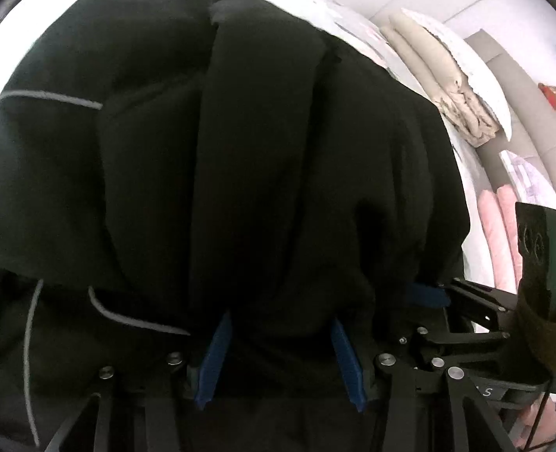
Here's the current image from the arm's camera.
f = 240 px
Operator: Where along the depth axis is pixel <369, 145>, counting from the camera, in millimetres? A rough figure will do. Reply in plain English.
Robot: The estimated depth of pixel <369, 145> from the camera is 86mm.
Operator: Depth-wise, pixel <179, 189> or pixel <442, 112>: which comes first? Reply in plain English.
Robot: Comparing pixel <179, 189> and pixel <442, 112>, the smaller distance from the camera belongs to pixel <179, 189>.
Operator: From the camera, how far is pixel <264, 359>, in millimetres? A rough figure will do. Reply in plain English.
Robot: The distance from the camera to pixel <264, 359> comes out to 106mm.
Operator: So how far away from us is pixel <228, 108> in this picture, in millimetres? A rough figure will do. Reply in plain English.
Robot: The distance from the camera to pixel <228, 108> is 73mm.
